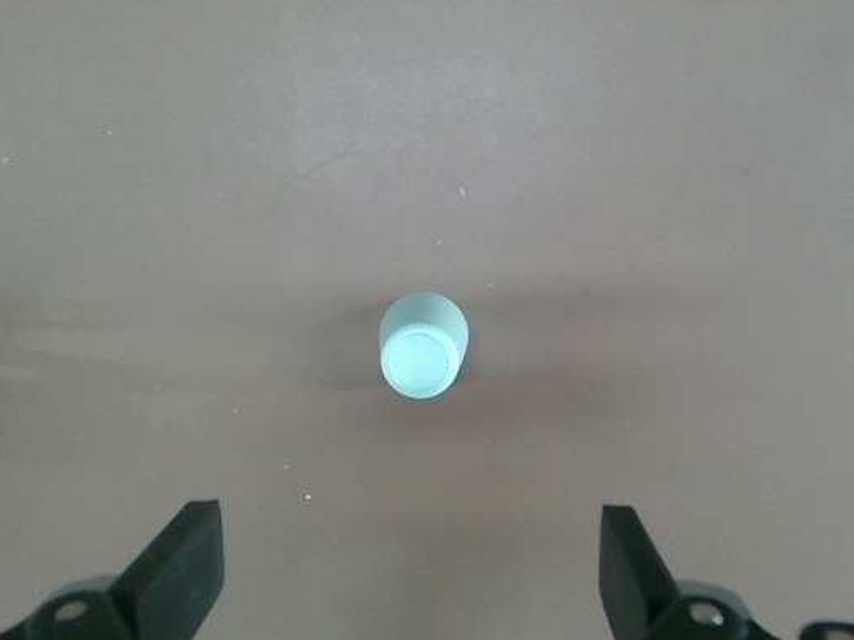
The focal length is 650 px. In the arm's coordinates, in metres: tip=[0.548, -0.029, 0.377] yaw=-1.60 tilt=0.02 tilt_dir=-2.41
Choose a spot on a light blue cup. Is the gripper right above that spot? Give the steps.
Light blue cup: pixel (426, 326)
Where the gripper would land: (438, 306)
Error right in the image: about -0.009 m
Error up in the image: about -0.006 m
Image right, in the arm's axes = (cos(yaw), sin(yaw)) = (cos(-1.60), sin(-1.60)) = (-0.029, -1.000)
Image up, in the arm's axes = (-sin(yaw), cos(yaw)) = (1.000, -0.029)
Move = error right * image right + error up * image up = -0.009 * (-0.029, -1.000) + (-0.006) * (1.000, -0.029) = (-0.006, 0.009) m
Target = tip + move = (0.548, -0.029) + (-0.006, 0.009) = (0.542, -0.020) m
Distance to move = sqrt((-0.006)^2 + 0.009^2) = 0.011 m
Lined up (within 0.02 m)? 0.011 < 0.02, so yes
